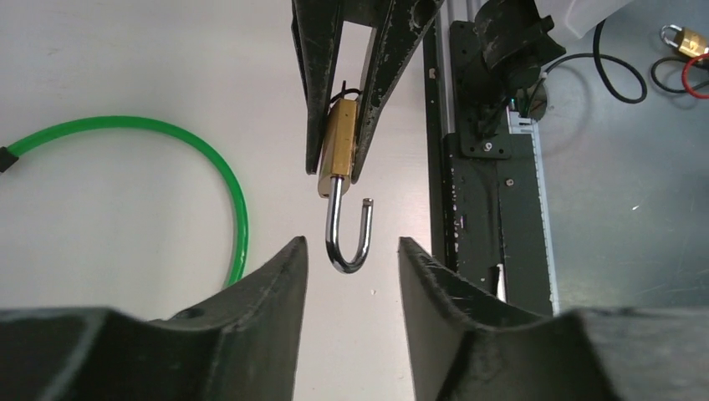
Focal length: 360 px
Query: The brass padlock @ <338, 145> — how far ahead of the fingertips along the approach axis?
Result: 2.2 cm in the pointing direction.
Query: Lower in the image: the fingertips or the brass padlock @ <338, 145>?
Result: The fingertips are lower in the image.
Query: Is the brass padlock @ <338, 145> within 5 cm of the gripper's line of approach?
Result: yes
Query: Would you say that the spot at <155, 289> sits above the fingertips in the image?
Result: No.
